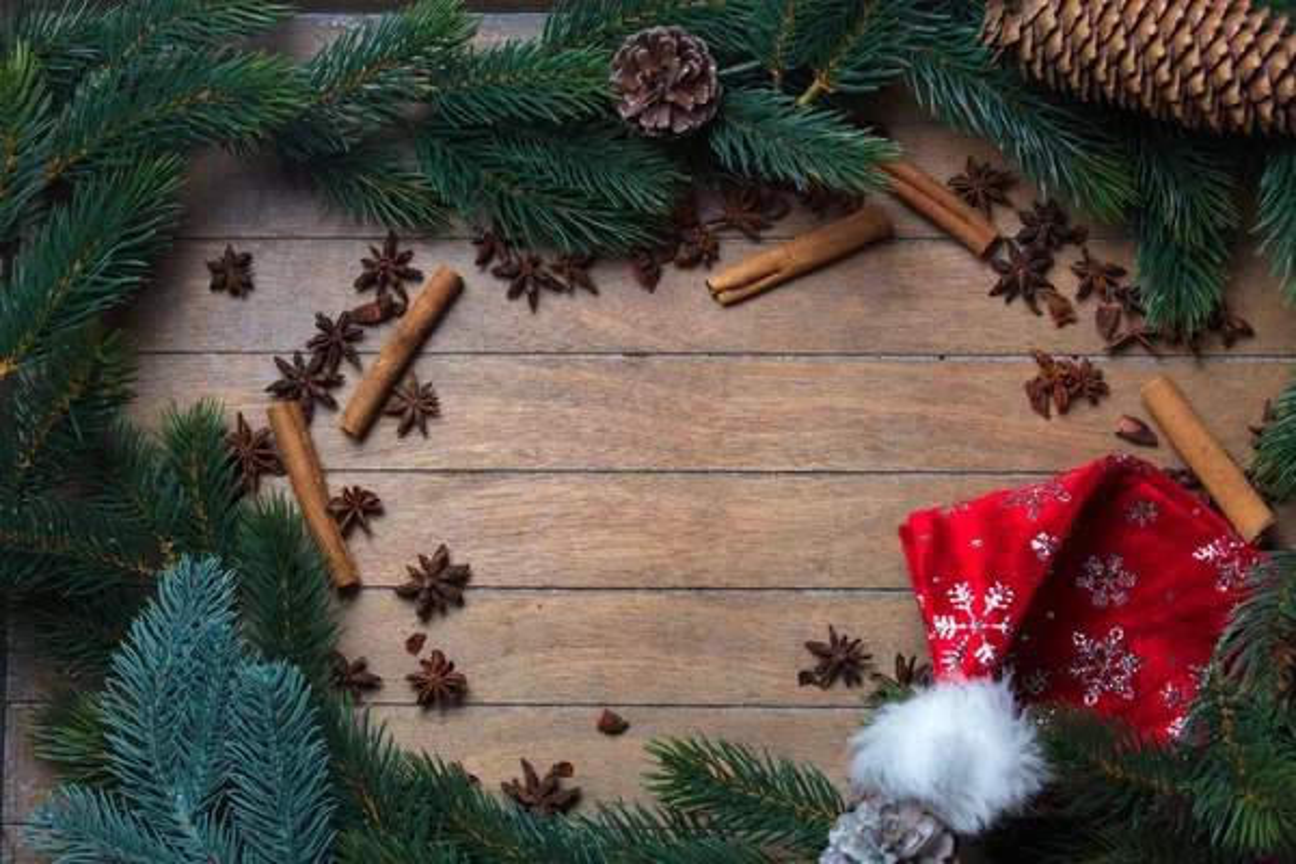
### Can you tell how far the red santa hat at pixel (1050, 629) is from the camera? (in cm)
92.6 centimetres

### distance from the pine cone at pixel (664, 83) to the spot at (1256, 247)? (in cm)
26.7 centimetres

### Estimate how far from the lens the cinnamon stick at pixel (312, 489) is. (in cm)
95.6 centimetres

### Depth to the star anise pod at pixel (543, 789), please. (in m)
0.941 metres

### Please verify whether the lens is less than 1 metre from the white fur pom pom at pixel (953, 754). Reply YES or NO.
YES

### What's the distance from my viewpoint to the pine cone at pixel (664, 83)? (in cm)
93.1 centimetres

